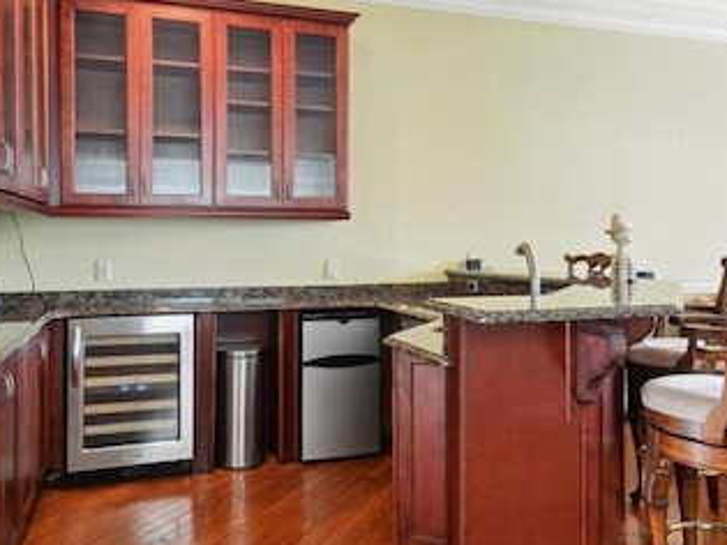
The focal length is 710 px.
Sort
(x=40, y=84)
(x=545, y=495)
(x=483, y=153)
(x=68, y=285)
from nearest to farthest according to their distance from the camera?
(x=545, y=495)
(x=40, y=84)
(x=68, y=285)
(x=483, y=153)

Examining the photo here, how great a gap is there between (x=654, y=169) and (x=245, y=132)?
10.3ft

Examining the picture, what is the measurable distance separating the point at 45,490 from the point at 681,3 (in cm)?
524

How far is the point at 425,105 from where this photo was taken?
462 centimetres

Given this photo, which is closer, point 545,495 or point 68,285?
point 545,495

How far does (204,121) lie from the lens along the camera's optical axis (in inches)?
152

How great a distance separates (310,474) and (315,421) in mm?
284

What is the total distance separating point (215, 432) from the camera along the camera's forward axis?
12.9ft

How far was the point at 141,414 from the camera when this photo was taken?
376 cm

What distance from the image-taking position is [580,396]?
7.21 ft

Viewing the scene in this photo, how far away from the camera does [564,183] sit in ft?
16.5

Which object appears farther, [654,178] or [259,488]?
[654,178]

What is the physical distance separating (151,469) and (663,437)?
8.67ft

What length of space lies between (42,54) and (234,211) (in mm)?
1236

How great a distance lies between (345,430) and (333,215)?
1210 millimetres

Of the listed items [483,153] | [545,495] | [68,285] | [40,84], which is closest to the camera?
[545,495]

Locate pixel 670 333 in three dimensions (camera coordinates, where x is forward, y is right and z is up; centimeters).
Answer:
(377, 162, -31)

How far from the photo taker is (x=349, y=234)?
177 inches

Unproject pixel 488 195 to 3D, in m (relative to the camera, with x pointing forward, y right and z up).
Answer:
(4.82, 0.85, 0.54)

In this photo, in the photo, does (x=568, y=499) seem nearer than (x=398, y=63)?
Yes

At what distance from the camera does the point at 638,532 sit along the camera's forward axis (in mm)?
3132

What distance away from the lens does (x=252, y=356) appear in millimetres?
3922

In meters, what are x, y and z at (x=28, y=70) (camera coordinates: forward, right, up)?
(3.00, -1.43, 0.87)
